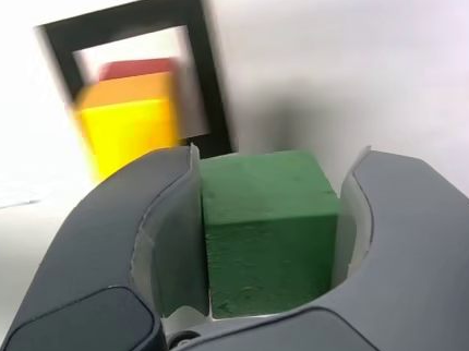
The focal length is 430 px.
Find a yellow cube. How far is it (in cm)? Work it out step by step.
Position in the image: (128, 119)
Edge pixels: (85, 136), (173, 103)
Size in the image = sqrt((173 - 85)^2 + (136 - 103)^2) = 94 px
Actual size: about 4.2 cm
Depth = focal length * actual size / size in the image = 430 * 4.2 / 94 = 19.2 cm
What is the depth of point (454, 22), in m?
0.250
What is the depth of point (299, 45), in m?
0.253
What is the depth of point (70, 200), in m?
0.303
